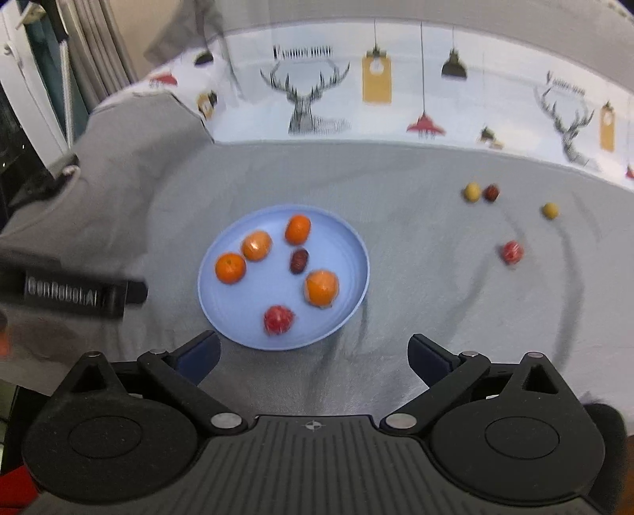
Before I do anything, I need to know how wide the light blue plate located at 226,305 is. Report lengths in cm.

Roughly 19.8cm.

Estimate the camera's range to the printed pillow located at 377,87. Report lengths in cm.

The camera is 53.0cm from the printed pillow located at 377,87.

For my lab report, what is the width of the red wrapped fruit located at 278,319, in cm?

My estimate is 3.1cm.

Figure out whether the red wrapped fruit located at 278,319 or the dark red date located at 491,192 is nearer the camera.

The closer one is the red wrapped fruit.

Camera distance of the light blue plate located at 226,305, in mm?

The light blue plate located at 226,305 sits about 332mm away.

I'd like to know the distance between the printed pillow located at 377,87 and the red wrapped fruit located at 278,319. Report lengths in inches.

I'd say 20.2in.

